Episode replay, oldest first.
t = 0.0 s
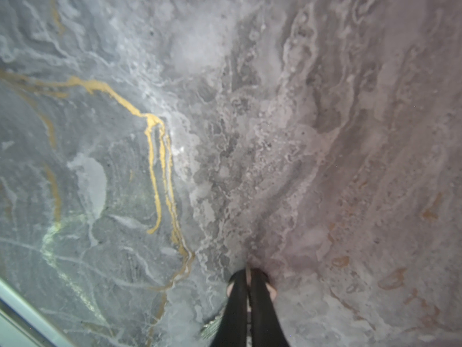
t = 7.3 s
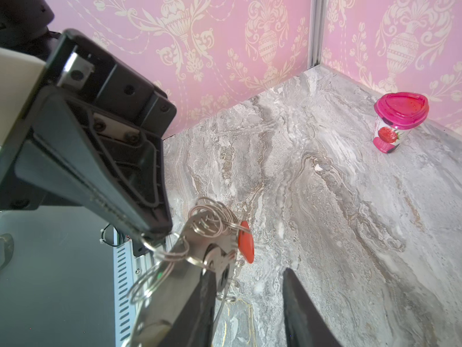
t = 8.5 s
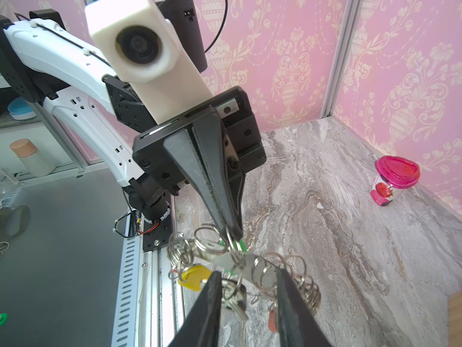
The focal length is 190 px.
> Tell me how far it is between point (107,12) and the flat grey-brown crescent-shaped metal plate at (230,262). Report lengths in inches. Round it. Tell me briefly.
Estimated: 5 inches.
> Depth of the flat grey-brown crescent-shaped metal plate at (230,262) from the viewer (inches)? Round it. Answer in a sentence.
It's about 4 inches away.
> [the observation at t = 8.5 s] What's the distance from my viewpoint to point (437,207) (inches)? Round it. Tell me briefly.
Around 19 inches.
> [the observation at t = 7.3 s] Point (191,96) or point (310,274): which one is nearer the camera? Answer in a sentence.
Point (310,274) is the nearer one.
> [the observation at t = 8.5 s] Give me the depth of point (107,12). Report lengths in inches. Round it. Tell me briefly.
Close to 4 inches.
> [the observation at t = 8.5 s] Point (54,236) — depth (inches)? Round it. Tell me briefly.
About 22 inches from the camera.
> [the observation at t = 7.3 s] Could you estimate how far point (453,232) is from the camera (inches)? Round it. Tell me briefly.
13 inches, roughly.
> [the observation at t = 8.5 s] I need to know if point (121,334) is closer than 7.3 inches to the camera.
no
